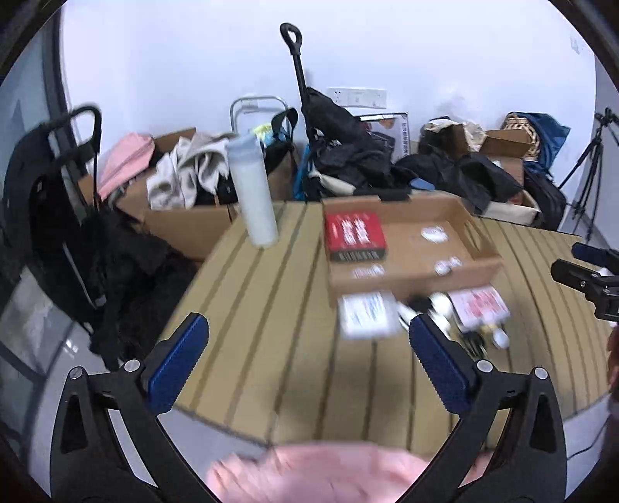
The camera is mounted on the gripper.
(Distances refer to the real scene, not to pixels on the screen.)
* **spatial distance pixel x=416, y=428 to pixel x=128, y=307:** 777 millimeters
* **range pixel x=154, y=303 to pixel x=129, y=118:** 1272 millimeters
* **camera proximity pixel x=289, y=312 vs pixel x=129, y=118:** pixel x=289, y=312
* **pixel x=275, y=135 range from camera:** 746 millimeters
* **further back: pixel x=492, y=191 or pixel x=128, y=307:** pixel x=128, y=307
* **camera proximity pixel x=154, y=303 vs pixel x=416, y=428:** pixel x=416, y=428
